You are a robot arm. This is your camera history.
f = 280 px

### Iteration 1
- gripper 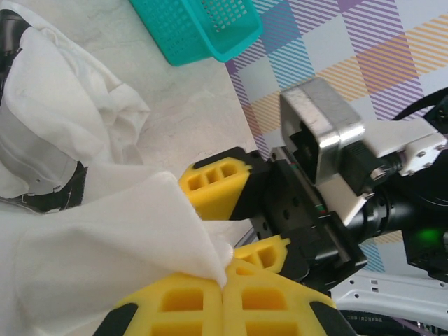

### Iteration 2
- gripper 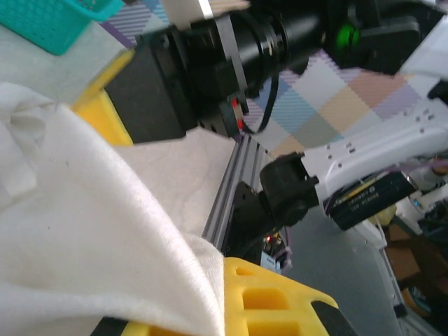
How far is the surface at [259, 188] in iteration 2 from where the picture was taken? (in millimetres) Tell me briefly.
Estimated at 594 millimeters.
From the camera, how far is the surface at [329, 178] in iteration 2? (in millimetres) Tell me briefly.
The camera is 371 millimeters from the surface at [329, 178] in iteration 2.
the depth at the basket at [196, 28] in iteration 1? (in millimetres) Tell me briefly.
It's 391 millimeters away.
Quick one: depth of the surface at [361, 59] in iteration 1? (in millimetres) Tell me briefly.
I'd estimate 564 millimeters.
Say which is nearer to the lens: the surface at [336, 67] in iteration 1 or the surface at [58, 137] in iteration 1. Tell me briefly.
It looks like the surface at [58, 137] in iteration 1 is nearer.
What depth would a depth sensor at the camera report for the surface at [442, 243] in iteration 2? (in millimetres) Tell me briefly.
I'd estimate 2891 millimeters.
